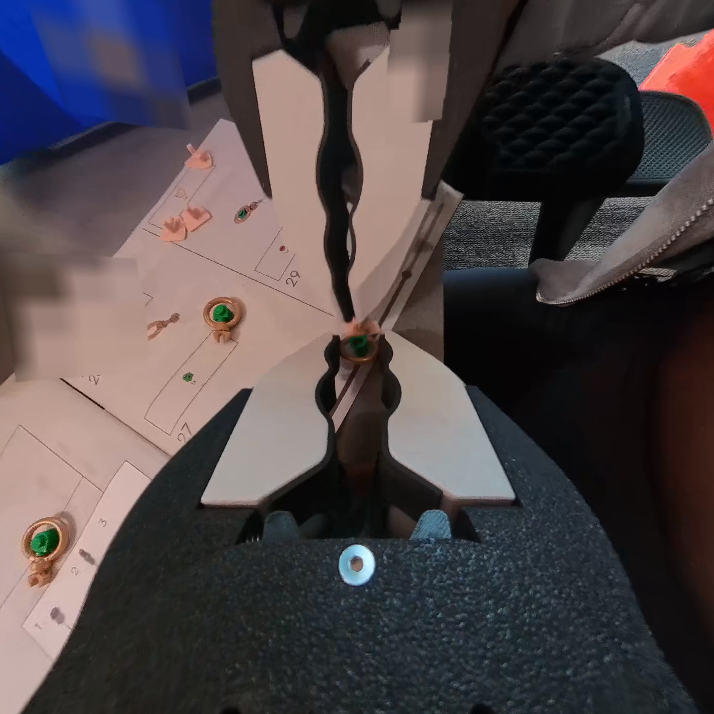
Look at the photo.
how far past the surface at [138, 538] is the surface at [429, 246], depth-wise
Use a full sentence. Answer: Along the optical axis, the surface at [429, 246] is offset behind the surface at [138, 538] by 10.5 cm.
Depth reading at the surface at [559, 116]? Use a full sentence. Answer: The camera is separated from the surface at [559, 116] by 22.1 cm.
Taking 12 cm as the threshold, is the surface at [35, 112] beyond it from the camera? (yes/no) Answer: yes
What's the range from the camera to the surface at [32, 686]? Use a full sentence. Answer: As far as I can tell, the surface at [32, 686] is 12.8 cm from the camera.
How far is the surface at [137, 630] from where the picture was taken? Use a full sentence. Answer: Looking through the camera, the surface at [137, 630] is about 4.3 cm away.
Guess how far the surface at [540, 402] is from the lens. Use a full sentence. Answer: The surface at [540, 402] appears at a camera distance of 21.9 cm.
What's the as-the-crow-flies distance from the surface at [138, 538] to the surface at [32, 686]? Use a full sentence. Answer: distance from the surface at [138, 538] to the surface at [32, 686] is roughly 16.0 cm
